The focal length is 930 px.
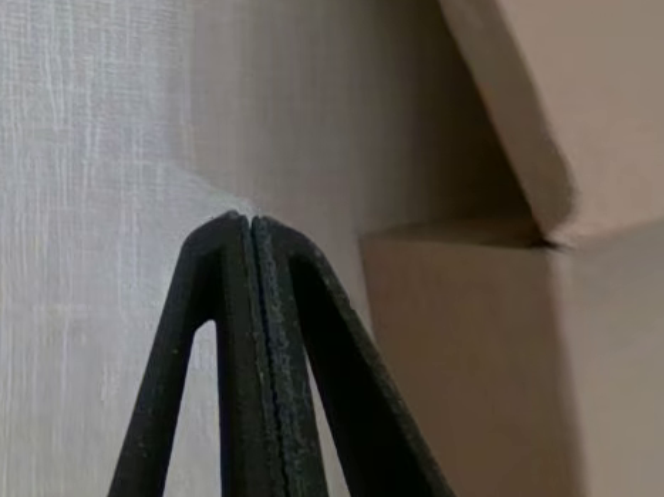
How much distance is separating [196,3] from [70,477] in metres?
0.207

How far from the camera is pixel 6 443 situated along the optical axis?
1.169 feet

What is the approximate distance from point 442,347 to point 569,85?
4.81 inches

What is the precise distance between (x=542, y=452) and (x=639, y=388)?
171 mm

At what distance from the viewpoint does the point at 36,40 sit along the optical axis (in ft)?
1.170

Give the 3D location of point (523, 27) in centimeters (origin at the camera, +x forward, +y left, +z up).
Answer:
(31.6, -6.0, 7.1)

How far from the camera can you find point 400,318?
1.351ft

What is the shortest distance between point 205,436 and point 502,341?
12.5 cm

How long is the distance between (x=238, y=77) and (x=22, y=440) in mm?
179

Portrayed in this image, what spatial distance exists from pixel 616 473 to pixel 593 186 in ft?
0.787

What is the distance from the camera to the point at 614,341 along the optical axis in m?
0.496

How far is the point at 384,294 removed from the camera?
0.420 m

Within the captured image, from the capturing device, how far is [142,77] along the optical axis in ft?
1.246

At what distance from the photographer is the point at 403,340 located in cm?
41.1

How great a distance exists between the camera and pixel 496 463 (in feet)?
1.233

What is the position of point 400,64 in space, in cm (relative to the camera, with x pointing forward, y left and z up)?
(43.9, -2.9, 8.4)

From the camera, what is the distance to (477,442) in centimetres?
38.3

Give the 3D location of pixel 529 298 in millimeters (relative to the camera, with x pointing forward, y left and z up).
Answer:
(344, -68, -18)
